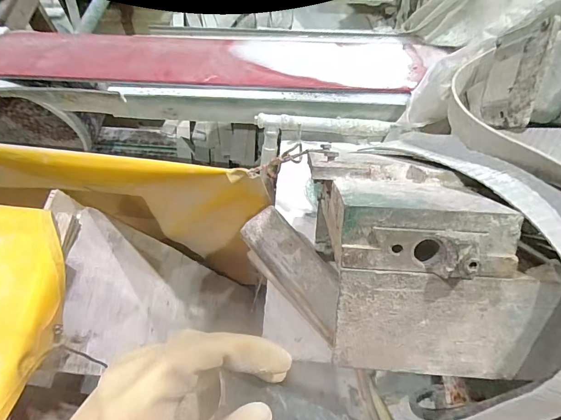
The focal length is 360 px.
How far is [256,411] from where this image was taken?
173 millimetres

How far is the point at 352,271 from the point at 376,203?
52 millimetres

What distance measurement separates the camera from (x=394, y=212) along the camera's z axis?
25.4cm

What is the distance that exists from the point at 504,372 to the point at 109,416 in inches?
10.68

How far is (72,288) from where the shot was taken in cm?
66.5

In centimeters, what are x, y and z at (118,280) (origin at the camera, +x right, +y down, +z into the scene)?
(-34.9, 15.1, 77.1)

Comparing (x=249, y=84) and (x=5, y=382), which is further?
(x=249, y=84)

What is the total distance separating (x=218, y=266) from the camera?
1.10 m

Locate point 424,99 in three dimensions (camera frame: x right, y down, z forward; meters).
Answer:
(0.238, -0.182, 0.602)

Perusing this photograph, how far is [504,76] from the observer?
37.9cm

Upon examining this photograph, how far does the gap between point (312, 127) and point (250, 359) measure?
54.2 cm

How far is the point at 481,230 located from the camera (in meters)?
0.25

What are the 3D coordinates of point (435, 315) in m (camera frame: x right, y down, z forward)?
(0.113, 0.077, 0.267)

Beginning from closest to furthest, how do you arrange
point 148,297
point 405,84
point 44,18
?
point 405,84, point 148,297, point 44,18

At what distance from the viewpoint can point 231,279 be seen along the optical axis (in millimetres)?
1116

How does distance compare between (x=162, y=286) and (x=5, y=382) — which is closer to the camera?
(x=5, y=382)

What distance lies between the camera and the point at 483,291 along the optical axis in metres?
0.26

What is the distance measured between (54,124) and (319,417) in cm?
99.0

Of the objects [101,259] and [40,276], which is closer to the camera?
[40,276]

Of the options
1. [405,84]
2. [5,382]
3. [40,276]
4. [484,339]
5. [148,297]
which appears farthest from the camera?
[148,297]

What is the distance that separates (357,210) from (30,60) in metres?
0.81

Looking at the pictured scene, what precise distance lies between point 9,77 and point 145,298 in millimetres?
543

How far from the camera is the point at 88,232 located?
2.382 ft
